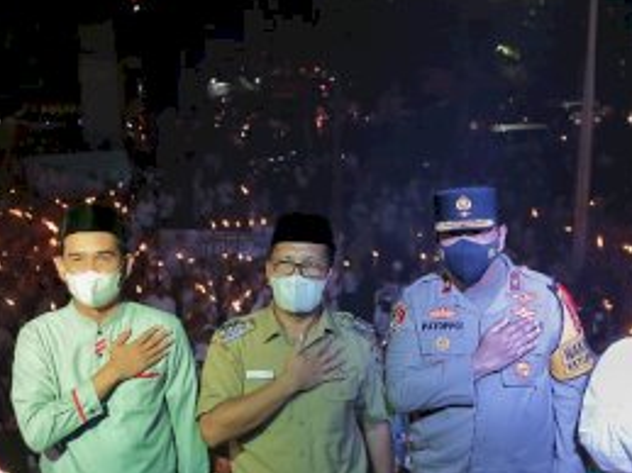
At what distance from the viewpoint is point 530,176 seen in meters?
20.0

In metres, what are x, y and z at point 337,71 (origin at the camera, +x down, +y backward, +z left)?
(-3.51, -21.21, -0.51)

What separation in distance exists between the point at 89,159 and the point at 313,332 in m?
15.1

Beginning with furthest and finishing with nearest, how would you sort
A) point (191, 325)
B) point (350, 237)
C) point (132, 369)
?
point (350, 237), point (191, 325), point (132, 369)

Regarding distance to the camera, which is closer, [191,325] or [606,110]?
[191,325]

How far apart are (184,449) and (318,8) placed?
2516 centimetres

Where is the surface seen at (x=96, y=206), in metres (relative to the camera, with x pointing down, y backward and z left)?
(-0.12, -4.03, 0.87)

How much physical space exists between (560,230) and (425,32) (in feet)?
48.8

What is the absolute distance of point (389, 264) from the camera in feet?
42.2

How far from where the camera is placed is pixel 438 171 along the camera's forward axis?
21.7 meters

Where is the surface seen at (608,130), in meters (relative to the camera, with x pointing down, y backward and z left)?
(-2.61, -23.63, -7.20)

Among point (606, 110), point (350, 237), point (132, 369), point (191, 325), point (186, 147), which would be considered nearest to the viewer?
point (132, 369)

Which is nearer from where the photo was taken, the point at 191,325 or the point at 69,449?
the point at 69,449

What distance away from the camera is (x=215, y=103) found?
2630cm

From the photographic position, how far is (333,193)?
677 inches

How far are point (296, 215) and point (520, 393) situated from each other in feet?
4.17

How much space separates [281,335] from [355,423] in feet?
1.63

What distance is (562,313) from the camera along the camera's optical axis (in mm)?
4287

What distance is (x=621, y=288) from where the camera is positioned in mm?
11789

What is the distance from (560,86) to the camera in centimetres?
2824

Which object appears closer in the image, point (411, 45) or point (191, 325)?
point (191, 325)

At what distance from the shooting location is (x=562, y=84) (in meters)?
28.4

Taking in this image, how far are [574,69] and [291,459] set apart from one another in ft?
86.6
